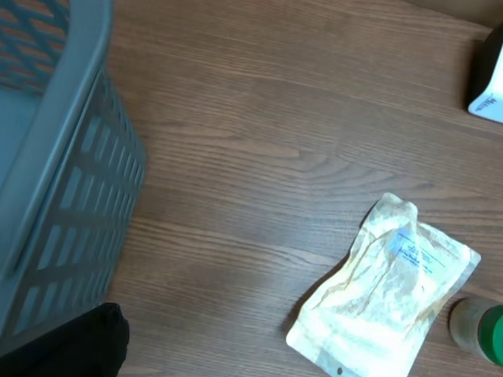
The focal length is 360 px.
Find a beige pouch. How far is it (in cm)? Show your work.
Pixel: (358, 332)
Edges: (341, 268), (428, 330)
Size in pixels = √((428 - 341)² + (330 - 268)²) = 107 px
True size ≈ 12.3 cm
Distance from the camera = focal length · true size / size in pixels = 360 · 12.3 / 107 = 41.4 cm
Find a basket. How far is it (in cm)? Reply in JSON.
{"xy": [47, 155], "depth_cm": 15.7}
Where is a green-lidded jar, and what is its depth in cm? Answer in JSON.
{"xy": [480, 317], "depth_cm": 39.0}
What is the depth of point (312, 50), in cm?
47.8
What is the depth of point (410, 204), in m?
0.450
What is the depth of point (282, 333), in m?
0.422
